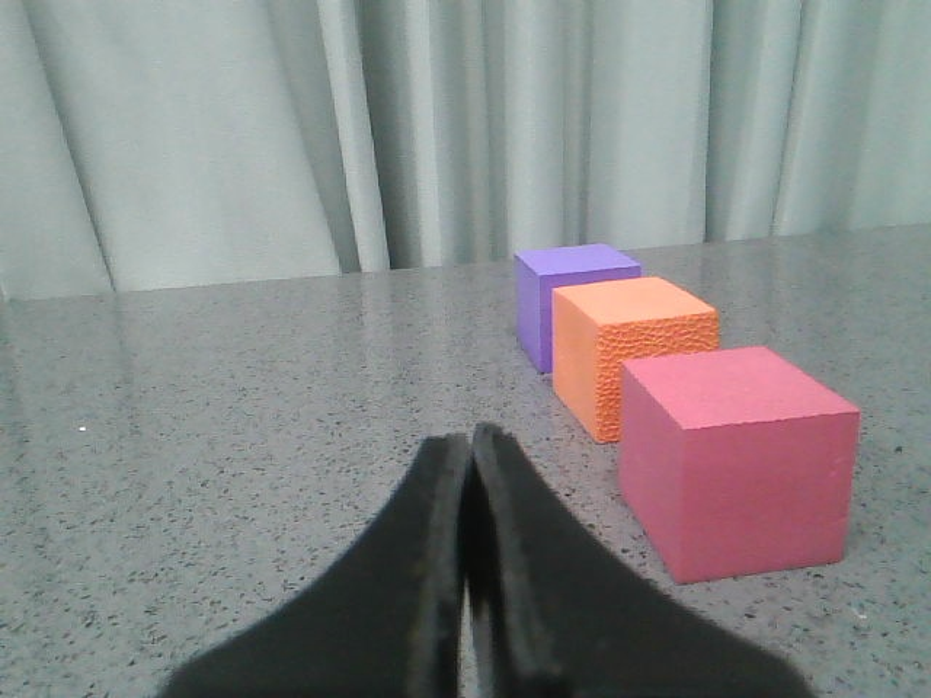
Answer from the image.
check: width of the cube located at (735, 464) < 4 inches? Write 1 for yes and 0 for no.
1
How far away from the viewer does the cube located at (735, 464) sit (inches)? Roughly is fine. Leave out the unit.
9
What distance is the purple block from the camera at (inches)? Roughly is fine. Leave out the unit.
16
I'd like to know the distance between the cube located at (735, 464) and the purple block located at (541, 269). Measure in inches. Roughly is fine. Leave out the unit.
8
